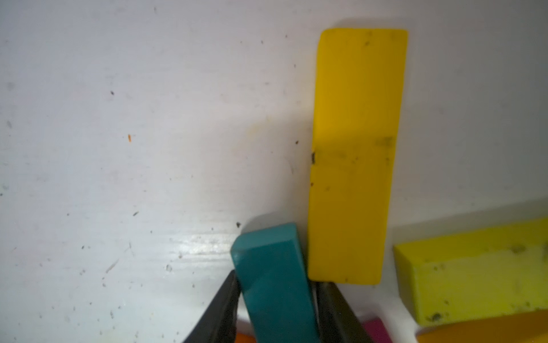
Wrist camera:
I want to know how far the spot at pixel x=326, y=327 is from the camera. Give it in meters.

0.073m

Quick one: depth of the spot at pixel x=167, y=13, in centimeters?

7.9cm

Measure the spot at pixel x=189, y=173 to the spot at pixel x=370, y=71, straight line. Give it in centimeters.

8.4cm

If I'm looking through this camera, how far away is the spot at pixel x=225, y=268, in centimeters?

9.8cm

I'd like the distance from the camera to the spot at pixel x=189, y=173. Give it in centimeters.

8.9cm

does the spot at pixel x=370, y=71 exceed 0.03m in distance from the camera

Yep

